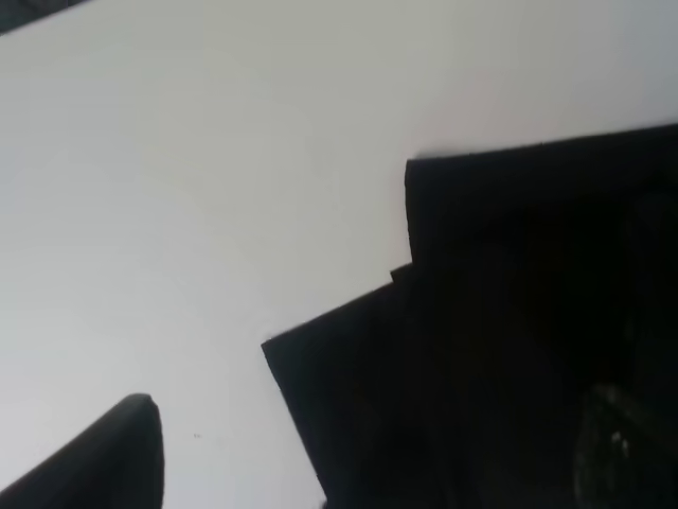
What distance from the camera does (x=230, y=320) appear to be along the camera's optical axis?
0.26 metres

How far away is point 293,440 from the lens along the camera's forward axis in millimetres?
265

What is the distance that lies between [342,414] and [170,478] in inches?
3.03

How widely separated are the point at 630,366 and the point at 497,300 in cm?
5.5

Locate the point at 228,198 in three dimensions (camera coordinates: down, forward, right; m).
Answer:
(-0.024, 0.256, -0.047)

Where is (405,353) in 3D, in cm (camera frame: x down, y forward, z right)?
(3.8, 25.7, 2.4)

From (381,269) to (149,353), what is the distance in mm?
100

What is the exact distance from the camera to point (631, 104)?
248 mm

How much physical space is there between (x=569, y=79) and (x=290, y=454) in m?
0.18

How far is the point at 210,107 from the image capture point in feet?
0.83

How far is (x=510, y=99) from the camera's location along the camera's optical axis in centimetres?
25.0

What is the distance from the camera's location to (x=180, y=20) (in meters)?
0.25

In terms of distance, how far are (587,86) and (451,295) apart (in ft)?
0.31

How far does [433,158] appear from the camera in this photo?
25.3cm

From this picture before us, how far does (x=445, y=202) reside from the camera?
253 mm

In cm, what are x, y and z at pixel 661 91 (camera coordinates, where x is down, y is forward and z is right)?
(-6.3, 24.7, 12.0)

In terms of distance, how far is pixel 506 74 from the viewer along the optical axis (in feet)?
0.82

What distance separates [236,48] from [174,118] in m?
0.04
